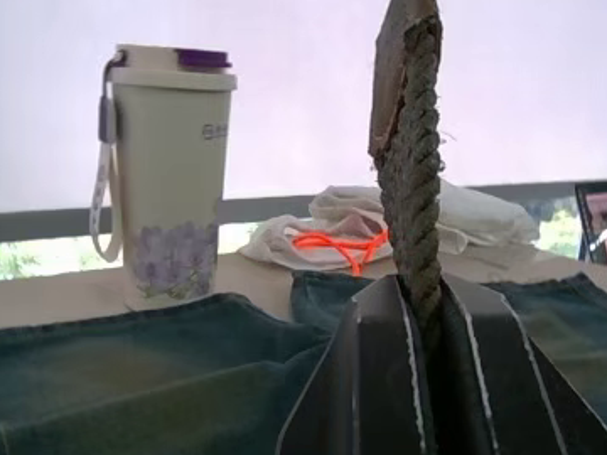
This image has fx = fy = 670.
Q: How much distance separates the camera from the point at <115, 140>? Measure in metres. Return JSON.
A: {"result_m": 0.463}
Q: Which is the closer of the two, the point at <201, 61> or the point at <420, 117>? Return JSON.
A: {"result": "point at <420, 117>"}
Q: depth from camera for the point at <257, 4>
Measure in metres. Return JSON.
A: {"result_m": 0.822}
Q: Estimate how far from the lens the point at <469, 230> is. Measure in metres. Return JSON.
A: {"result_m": 0.716}
